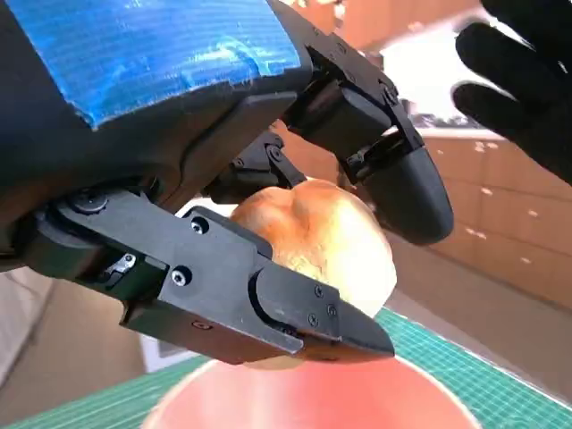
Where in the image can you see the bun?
[331, 242]

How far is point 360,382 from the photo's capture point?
0.28m
